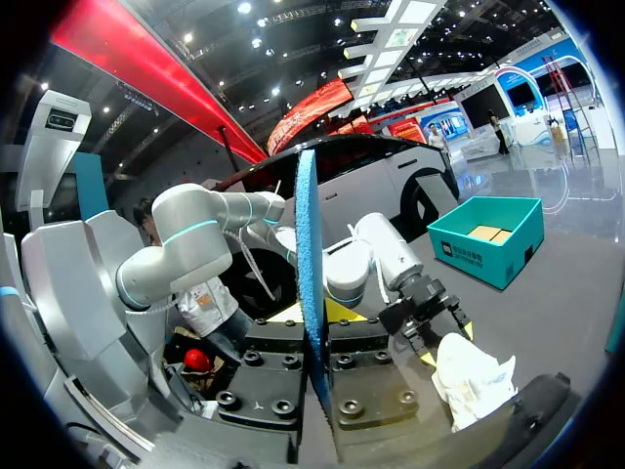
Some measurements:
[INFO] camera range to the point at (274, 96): 5.95 meters
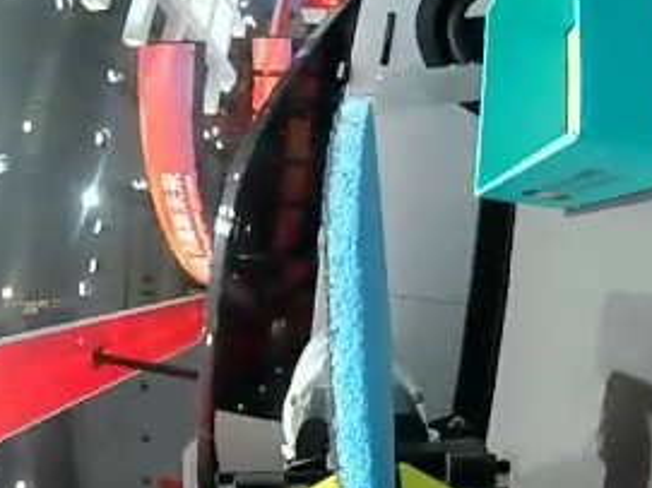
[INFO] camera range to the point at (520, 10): 0.65 meters
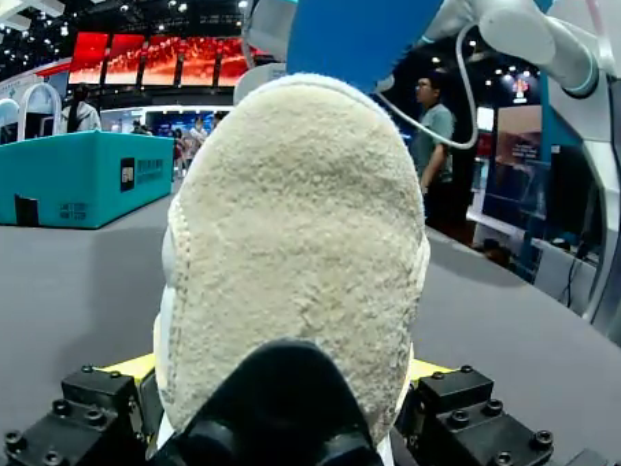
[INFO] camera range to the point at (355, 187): 0.06 meters
